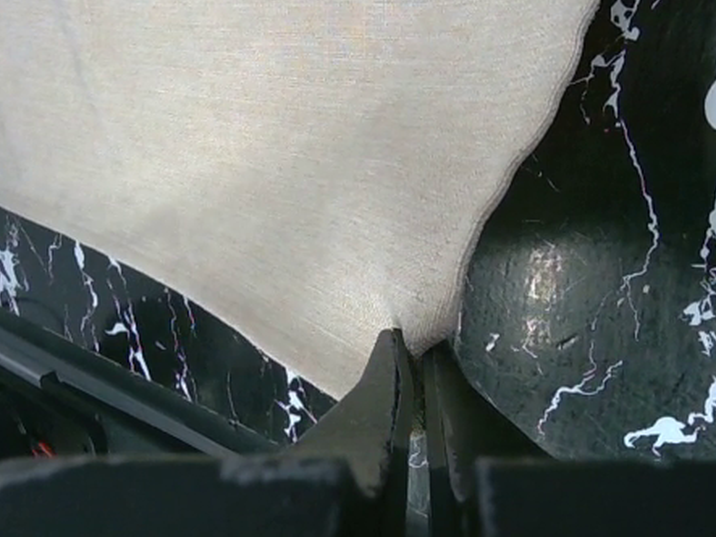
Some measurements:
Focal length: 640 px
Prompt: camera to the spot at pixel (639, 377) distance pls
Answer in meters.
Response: ~0.187 meters

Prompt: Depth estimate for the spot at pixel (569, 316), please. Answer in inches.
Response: ~7.7 inches

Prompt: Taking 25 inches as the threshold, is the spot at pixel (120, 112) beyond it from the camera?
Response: no

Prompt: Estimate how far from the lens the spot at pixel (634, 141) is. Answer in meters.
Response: ~0.167 meters

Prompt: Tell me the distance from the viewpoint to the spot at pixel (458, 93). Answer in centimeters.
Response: ~19.5 centimeters

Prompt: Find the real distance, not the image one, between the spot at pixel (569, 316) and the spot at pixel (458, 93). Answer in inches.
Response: ~3.1 inches

